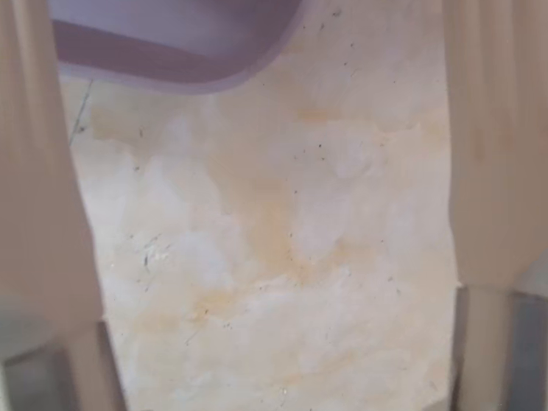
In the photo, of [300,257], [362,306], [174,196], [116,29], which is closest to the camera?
[116,29]

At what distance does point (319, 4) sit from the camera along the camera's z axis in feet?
0.49

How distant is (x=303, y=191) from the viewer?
7.00 inches

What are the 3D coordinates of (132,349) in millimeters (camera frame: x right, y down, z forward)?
(-47, 45, 177)

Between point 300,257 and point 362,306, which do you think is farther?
point 362,306

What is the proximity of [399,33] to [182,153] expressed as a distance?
3.29 inches

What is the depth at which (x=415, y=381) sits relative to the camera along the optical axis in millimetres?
254

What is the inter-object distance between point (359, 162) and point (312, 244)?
0.113 feet

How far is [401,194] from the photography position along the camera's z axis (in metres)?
0.20

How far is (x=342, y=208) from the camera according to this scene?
18.9 cm

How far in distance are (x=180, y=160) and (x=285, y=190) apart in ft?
0.13

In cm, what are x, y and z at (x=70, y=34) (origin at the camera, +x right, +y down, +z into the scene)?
(-5.0, -4.0, 12.4)

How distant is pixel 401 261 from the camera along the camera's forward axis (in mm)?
214

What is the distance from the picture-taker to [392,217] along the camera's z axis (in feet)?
0.66

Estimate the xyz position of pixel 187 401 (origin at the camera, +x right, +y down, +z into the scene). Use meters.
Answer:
(-0.031, 0.068, 0.196)

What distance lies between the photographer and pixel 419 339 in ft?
0.79

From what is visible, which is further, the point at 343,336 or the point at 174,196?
the point at 343,336

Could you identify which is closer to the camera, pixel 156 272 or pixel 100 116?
pixel 100 116

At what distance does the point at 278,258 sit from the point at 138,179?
0.06m

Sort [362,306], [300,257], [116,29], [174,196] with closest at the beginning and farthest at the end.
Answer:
[116,29] < [174,196] < [300,257] < [362,306]

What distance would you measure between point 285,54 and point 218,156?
0.122 feet

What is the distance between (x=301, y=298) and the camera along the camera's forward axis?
19.9cm
